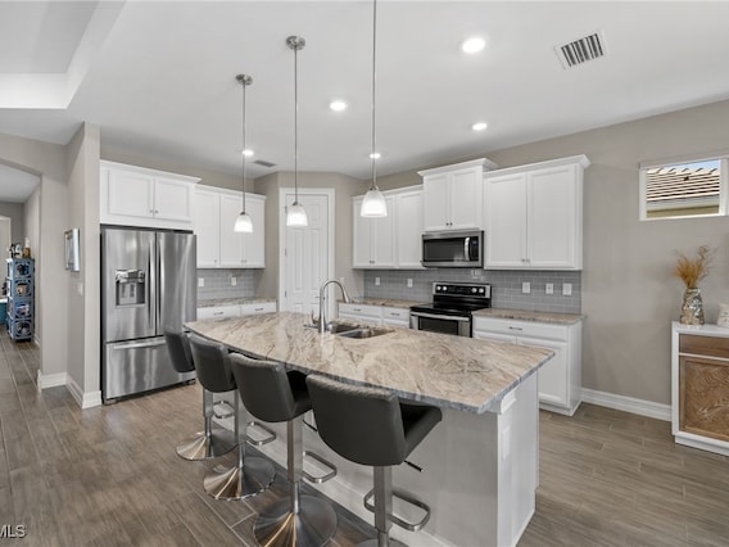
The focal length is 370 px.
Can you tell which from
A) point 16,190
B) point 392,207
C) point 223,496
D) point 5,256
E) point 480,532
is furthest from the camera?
point 5,256

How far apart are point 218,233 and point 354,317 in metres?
2.23

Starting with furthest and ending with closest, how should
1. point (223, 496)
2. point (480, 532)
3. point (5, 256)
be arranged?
1. point (5, 256)
2. point (223, 496)
3. point (480, 532)

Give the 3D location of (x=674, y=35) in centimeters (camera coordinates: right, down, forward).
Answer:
(189, -146, 234)

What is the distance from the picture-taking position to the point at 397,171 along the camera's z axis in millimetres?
5470

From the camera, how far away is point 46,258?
3976 mm

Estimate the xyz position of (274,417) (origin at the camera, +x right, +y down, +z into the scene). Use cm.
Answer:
(-43, 69, 173)

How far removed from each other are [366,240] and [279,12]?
11.7ft

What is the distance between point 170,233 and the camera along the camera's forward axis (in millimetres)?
4018

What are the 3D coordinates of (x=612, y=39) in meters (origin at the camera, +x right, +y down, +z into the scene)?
(1.54, -1.46, 2.36)

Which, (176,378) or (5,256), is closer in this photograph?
(176,378)

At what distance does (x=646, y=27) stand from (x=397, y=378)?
2535 millimetres

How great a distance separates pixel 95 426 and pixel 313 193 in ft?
12.2

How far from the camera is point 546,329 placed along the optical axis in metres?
3.56

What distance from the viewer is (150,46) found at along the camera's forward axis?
230 centimetres

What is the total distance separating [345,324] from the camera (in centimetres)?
294

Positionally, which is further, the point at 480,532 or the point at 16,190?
the point at 16,190

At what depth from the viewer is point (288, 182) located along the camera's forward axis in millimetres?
5320

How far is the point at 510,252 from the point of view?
13.3 feet

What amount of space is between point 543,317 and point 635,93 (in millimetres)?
2016

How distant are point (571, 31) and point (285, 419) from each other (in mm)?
2751

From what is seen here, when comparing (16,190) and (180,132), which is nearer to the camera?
(180,132)

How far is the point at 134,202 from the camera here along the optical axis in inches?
152
